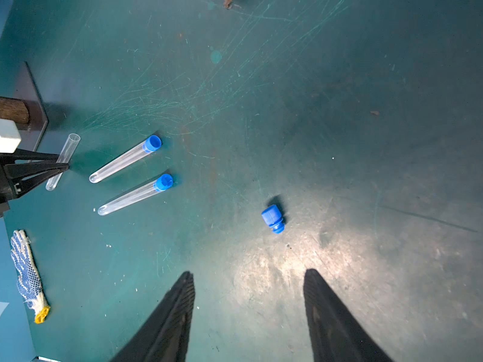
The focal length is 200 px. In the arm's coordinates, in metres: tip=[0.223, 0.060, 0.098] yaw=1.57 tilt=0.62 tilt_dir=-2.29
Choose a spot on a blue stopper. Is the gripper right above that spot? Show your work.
Blue stopper: pixel (271, 214)
Where the gripper would land: (295, 224)
Gap right in the image ≈ -0.017 m
Gap up in the image ≈ 0.010 m
Image right, in the arm's axes = (cos(yaw), sin(yaw)) = (cos(1.57), sin(1.57)) = (0.001, 1.000)
Image up, in the arm's axes = (-sin(yaw), cos(yaw)) = (-1.000, 0.001)
Move = gap right × image right + gap up × image up = -0.017 × (0.001, 1.000) + 0.010 × (-1.000, 0.001) = (-0.010, -0.017) m
Goal = tip + move = (0.223, 0.060) + (-0.010, -0.017) = (0.213, 0.043) m
Length of the move = √((-0.010)² + (-0.017)²) = 0.01972 m
Lined up (within 0.02 m)? 0.01972 < 0.02, so yes
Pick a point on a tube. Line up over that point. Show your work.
Tube: pixel (74, 138)
Where the gripper would land: (295, 224)
Gap right in the image ≈ -0.371 m
Gap up in the image ≈ 0.078 m
Image right, in the arm's axes = (cos(yaw), sin(yaw)) = (cos(1.57), sin(1.57)) = (0.001, 1.000)
Image up, in the arm's axes = (-sin(yaw), cos(yaw)) = (-1.000, 0.001)
Move = gap right × image right + gap up × image up = -0.371 × (0.001, 1.000) + 0.078 × (-1.000, 0.001) = (-0.078, -0.371) m
Goal = tip + move = (0.223, 0.060) + (-0.078, -0.371) = (0.145, -0.311) m
Length of the move = √((-0.078)² + (-0.371)²) = 0.379 m
Lined up already (within 0.02 m)? 0.379 ≥ 0.02, so no
